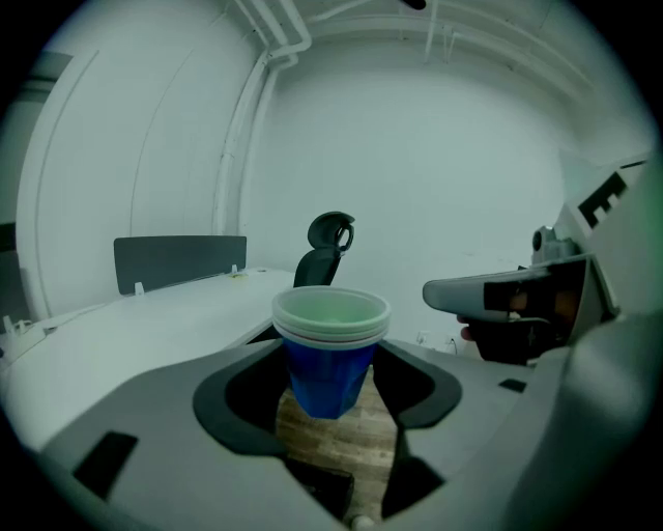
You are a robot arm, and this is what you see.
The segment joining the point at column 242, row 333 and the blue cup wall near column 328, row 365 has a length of forty-five centimetres.
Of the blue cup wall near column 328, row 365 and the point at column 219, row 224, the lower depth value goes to the blue cup wall near column 328, row 365.
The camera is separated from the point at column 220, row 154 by seventy-nine centimetres.
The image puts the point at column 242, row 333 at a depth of forty centimetres.
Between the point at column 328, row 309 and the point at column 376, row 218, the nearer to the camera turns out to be the point at column 328, row 309.
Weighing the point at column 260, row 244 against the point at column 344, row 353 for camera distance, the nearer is the point at column 344, row 353.
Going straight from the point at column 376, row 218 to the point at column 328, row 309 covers one hundred seven centimetres.
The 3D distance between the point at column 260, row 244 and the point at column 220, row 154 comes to seventy-eight centimetres.
